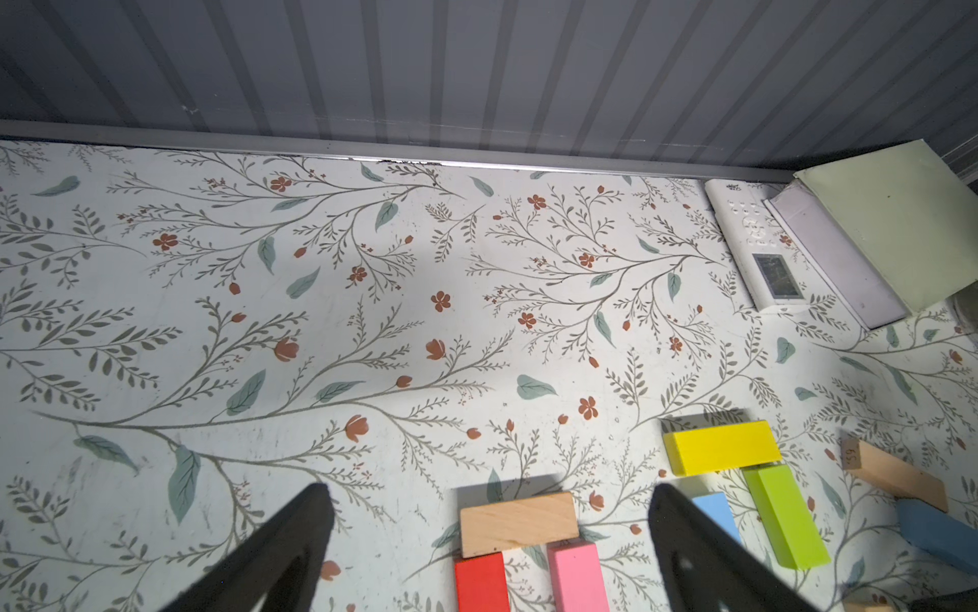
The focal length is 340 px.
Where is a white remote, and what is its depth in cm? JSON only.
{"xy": [752, 228], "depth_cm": 37.0}
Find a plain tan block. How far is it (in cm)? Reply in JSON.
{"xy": [531, 521], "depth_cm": 21.8}
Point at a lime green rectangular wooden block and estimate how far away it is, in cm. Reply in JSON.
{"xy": [789, 526], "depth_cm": 24.6}
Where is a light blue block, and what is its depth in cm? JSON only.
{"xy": [714, 504], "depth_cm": 24.3}
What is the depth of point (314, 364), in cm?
24.7
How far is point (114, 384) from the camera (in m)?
0.219
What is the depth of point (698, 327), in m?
0.324
